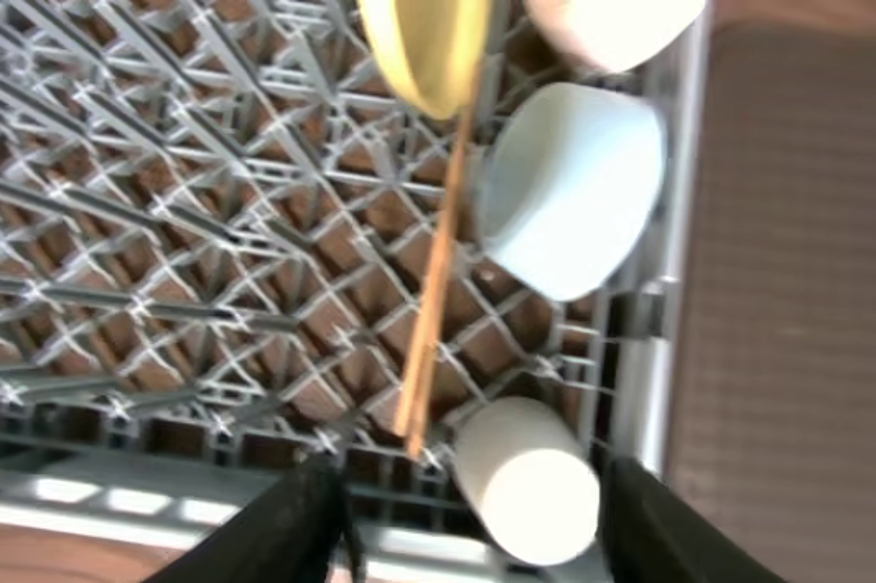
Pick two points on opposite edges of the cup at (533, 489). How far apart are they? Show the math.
Physical size: about 10.5 cm
Endpoints: (481, 405), (576, 556)
Size in the image = sqrt((576 - 481)^2 + (556 - 405)^2) = 178 px
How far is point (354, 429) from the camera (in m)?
0.347
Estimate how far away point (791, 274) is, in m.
0.376
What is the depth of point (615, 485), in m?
0.086
